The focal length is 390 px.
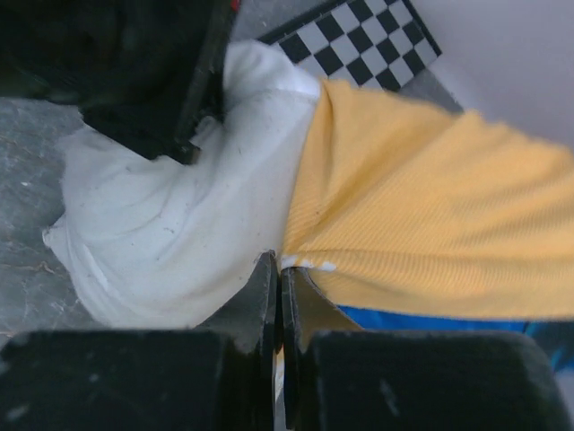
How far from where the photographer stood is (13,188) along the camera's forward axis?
1.207 feet

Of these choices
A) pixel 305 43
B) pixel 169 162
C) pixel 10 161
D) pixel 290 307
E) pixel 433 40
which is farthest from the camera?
pixel 433 40

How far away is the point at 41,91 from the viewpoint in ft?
0.40

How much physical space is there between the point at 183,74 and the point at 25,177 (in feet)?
0.97

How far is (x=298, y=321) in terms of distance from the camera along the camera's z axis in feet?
0.27

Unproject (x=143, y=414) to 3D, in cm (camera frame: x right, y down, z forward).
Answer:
(-1.1, 1.5, 3.0)

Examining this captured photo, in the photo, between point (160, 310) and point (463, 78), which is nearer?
point (160, 310)

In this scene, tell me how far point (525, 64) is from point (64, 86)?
67.2 cm

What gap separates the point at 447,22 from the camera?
610 mm

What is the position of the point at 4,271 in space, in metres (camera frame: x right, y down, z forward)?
(-0.262, 0.052, 0.354)

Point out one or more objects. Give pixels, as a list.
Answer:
- thin orange-yellow cloth pillowcase (462,206)

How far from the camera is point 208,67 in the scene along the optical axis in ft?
0.55

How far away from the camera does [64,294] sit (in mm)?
372

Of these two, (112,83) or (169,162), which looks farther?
(169,162)

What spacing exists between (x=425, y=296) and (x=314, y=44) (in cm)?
41.4

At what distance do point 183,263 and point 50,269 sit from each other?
0.796 ft

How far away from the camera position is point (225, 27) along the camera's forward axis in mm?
172

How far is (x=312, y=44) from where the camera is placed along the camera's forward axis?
509 mm
